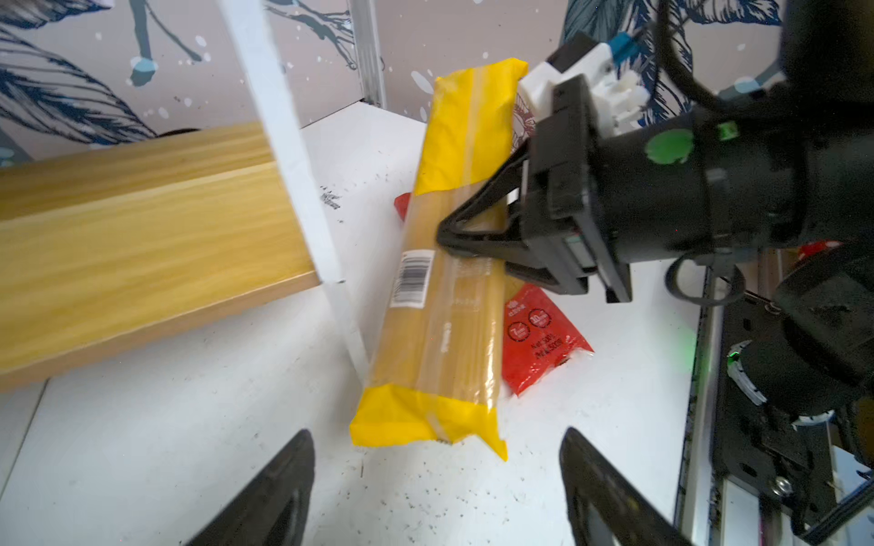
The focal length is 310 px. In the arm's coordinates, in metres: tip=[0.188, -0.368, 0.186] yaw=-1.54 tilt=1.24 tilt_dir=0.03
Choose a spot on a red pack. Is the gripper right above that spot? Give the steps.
Red pack: at (541, 338)
Going straight down, the gripper lands at: (434, 527)
Offset right in the image ≈ 0.102 m
Offset up in the image ≈ 0.126 m
Image right, in the arm's axes = (cos(yaw), sin(yaw)) = (cos(-1.54), sin(-1.54)) = (0.031, -1.000)
Image up, in the arm's axes = (-sin(yaw), cos(yaw)) = (1.000, 0.031)
Move = offset right · image right + offset up · image up = 0.102 · (0.031, -1.000) + 0.126 · (1.000, 0.031) = (0.129, -0.098) m
New position = tip + move = (0.188, -0.368) + (0.129, -0.098) = (0.317, -0.466) m
Length of the move = √(0.129² + (-0.098)²) = 0.162 m
Lined up (within 0.02 m)? 0.162 ≥ 0.02, so no
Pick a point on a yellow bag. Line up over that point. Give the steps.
Yellow bag: at (429, 396)
Going straight down, the gripper lands at: (434, 527)
Offset right in the image ≈ -0.002 m
Offset up in the image ≈ 0.037 m
Image right, in the arm's axes = (cos(yaw), sin(yaw)) = (cos(-1.54), sin(-1.54)) = (0.031, -1.000)
Image up, in the arm's axes = (-sin(yaw), cos(yaw)) = (1.000, 0.031)
Move = offset right · image right + offset up · image up = -0.002 · (0.031, -1.000) + 0.037 · (1.000, 0.031) = (0.037, 0.003) m
New position = tip + move = (0.188, -0.368) + (0.037, 0.003) = (0.225, -0.365) m
Length of the move = √(0.037² + 0.003²) = 0.037 m
Already lined up (within 0.02 m)? 0.037 ≥ 0.02, so no
